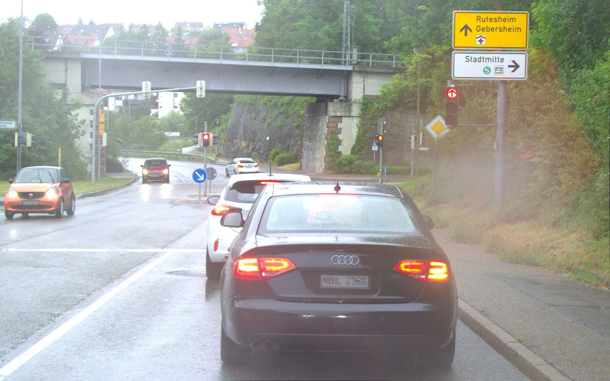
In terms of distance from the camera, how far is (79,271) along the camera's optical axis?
15644 mm

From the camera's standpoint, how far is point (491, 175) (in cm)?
2844

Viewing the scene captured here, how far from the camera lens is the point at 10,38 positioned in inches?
2804

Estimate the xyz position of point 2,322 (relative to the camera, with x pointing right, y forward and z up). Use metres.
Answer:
(-2.92, 10.57, -1.31)

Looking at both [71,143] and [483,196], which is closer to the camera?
[483,196]

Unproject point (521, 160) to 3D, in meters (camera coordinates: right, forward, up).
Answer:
(5.08, 25.27, 0.61)

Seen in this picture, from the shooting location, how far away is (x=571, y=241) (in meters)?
18.2

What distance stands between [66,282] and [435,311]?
25.9ft

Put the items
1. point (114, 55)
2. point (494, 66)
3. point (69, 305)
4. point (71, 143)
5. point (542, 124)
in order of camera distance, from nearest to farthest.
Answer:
point (69, 305) < point (494, 66) < point (542, 124) < point (71, 143) < point (114, 55)

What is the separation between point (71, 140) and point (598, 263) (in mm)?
56802

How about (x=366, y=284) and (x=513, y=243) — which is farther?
(x=513, y=243)

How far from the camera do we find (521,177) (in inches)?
992

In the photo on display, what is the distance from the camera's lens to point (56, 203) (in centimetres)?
3257

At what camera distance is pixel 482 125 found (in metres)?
29.2

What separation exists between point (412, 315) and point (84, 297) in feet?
19.7

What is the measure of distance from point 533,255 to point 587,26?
31.0 feet

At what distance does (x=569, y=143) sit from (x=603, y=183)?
2795 mm

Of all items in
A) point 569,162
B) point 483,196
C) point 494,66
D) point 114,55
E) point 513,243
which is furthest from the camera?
point 114,55

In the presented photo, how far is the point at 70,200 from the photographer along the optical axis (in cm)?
3263

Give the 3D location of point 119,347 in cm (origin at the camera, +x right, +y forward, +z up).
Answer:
(-154, 918, -134)

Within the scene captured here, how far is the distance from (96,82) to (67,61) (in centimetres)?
271

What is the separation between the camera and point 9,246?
20488 millimetres

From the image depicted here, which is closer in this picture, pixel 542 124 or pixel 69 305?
pixel 69 305
